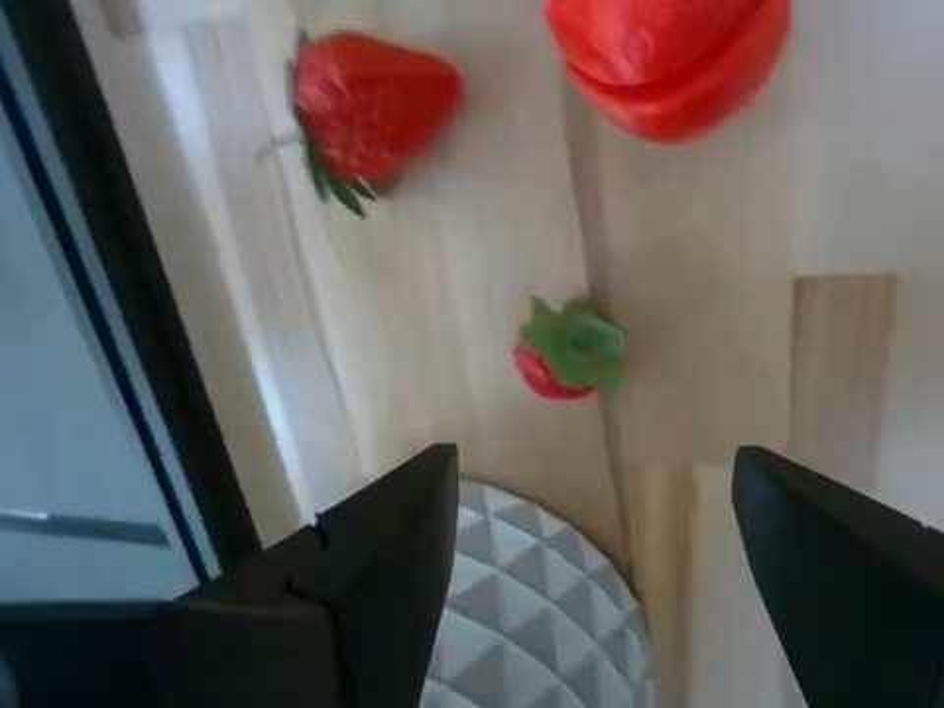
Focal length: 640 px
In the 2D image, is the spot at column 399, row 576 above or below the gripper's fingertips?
below

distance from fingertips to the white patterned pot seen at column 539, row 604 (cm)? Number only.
6.6

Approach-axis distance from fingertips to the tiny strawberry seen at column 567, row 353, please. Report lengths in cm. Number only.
4.6

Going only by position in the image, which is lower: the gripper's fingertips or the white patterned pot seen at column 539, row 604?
the white patterned pot seen at column 539, row 604

